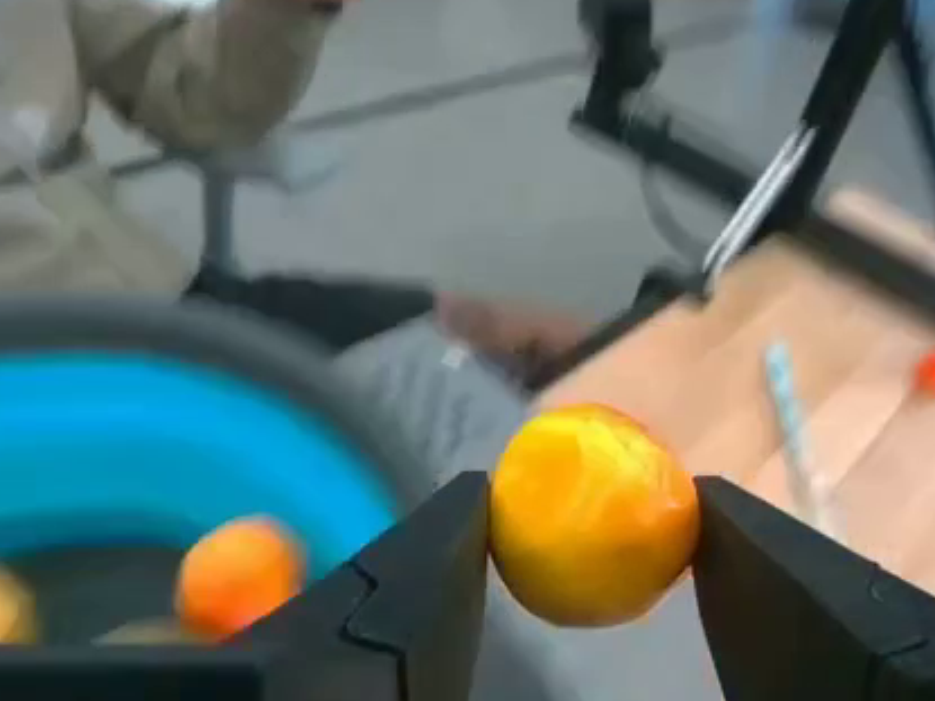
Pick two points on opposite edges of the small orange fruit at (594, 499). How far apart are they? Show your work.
True span ≈ 3.0 cm
Endpoints: (594, 404), (594, 625)
Apparent span = 625 - 404 = 221 px
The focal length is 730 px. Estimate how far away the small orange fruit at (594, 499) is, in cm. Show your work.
Depth = focal length * true span / apparent span = 730 * 3.0 / 221 = 9.9 cm
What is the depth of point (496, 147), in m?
2.672
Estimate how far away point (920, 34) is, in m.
0.602
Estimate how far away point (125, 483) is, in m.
0.200
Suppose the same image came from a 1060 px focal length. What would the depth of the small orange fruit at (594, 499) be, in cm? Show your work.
Depth = focal length * true span / apparent span = 1060 * 3.0 / 221 = 14.4 cm
